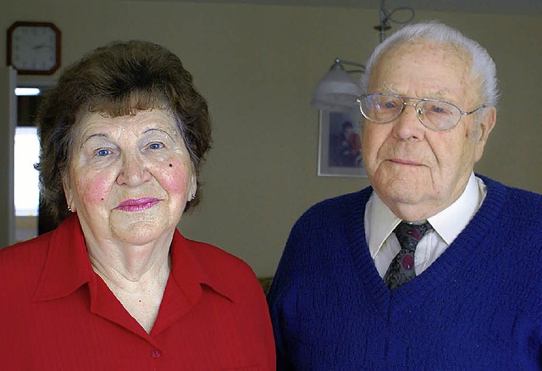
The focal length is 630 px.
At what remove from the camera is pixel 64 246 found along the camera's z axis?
142 cm

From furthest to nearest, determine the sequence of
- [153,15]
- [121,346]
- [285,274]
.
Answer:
[153,15] > [285,274] > [121,346]

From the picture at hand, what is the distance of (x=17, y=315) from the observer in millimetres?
1277

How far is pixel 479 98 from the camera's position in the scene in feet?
4.68

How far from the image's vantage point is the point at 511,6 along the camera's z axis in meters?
5.20

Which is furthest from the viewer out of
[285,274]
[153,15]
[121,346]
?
[153,15]

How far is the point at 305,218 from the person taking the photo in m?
1.77

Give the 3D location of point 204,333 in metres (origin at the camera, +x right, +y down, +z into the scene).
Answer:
(-0.15, 0.34, 1.45)

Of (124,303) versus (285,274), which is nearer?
(124,303)

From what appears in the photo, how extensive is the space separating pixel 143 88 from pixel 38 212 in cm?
420

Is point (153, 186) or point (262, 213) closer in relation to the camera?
point (153, 186)

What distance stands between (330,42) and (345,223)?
3844mm

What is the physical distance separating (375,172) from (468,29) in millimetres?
4438

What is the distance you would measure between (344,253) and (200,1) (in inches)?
157

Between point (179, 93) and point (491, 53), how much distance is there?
4.61 meters

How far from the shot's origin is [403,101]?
141 centimetres

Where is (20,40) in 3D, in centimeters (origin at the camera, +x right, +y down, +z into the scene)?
(-200, -116, 502)

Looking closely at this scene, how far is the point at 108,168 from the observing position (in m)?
1.36

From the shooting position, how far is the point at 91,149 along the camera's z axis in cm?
137

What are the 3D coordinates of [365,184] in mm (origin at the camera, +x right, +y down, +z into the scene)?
(808, -11, 5355)

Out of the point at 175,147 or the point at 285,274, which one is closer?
the point at 175,147

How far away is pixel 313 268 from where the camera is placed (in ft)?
5.38

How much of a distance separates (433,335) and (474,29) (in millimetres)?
4628
